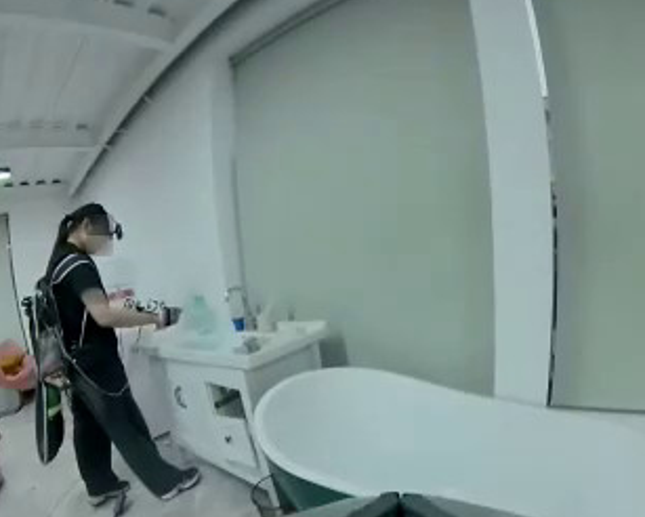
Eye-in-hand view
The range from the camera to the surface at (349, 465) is 95.4 cm.
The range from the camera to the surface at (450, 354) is 125.6 cm.
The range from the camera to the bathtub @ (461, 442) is 91.7 cm.
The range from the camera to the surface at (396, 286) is 142.5 cm.
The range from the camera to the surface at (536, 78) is 94.8 cm.
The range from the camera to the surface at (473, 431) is 91.7 cm.
